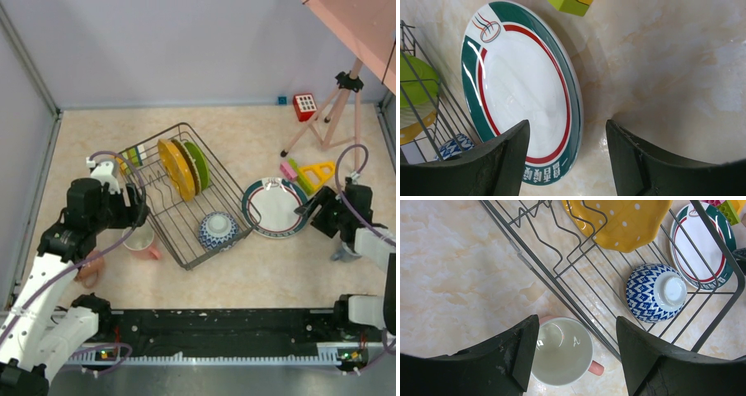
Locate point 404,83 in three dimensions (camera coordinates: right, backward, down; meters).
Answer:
(-0.274, -0.283, -0.025)

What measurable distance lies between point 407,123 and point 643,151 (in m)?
0.370

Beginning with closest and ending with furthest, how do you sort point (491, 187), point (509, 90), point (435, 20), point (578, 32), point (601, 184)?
point (491, 187), point (578, 32), point (601, 184), point (509, 90), point (435, 20)

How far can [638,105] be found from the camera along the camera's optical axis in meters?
0.133

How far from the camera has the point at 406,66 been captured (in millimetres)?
299

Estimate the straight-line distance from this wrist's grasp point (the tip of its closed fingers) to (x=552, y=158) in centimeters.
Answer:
6.1

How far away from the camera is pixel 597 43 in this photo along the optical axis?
14.0 centimetres

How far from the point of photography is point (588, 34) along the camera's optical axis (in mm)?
143

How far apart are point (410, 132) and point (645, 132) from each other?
0.378 meters

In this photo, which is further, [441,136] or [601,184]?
[441,136]

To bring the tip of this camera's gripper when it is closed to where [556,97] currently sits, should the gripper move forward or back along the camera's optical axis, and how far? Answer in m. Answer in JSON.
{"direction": "forward", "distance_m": 0.030}

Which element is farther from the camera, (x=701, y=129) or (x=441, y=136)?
(x=441, y=136)

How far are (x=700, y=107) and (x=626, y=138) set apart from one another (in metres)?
0.054

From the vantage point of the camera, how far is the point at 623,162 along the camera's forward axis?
3.99 inches

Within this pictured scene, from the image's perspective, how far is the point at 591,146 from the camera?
0.169 metres

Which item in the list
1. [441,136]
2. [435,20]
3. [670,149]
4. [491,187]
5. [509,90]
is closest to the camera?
[491,187]

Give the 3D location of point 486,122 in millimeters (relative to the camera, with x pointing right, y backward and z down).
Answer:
(-123, -250, 33)

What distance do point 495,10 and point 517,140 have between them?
0.133 meters

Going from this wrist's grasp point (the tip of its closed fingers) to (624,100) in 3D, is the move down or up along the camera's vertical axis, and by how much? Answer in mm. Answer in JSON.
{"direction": "up", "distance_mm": 20}

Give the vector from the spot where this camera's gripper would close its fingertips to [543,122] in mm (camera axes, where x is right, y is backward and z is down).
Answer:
(-31, -53, 6)

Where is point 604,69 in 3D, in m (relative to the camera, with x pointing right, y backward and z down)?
(0.025, -0.142, -0.024)

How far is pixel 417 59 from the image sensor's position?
1.084 ft

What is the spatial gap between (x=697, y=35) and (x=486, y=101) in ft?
0.802

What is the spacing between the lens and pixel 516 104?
0.223 metres

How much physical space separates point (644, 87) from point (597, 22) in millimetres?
61

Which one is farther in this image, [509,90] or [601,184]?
[509,90]

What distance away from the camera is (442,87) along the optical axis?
356 millimetres
